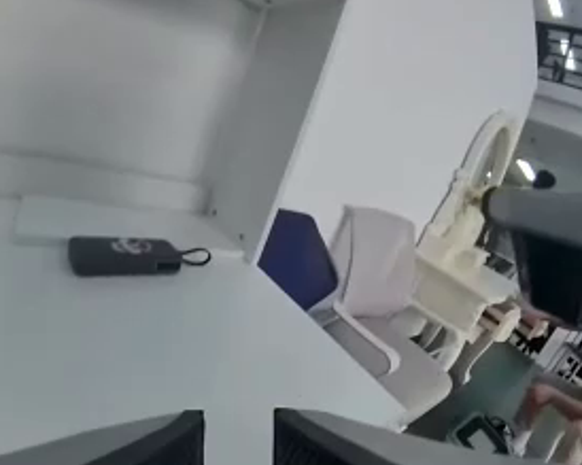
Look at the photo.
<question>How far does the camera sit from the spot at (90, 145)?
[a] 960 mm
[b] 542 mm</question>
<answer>[b] 542 mm</answer>
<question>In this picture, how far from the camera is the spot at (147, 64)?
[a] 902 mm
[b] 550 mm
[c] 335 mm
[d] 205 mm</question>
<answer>[b] 550 mm</answer>
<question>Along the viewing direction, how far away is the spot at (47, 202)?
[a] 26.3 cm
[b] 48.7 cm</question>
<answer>[b] 48.7 cm</answer>
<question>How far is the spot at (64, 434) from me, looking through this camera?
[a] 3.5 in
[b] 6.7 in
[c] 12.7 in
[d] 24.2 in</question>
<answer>[b] 6.7 in</answer>
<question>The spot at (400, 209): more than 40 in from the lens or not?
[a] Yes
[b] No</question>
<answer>[a] Yes</answer>
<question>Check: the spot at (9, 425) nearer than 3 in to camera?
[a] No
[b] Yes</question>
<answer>[a] No</answer>
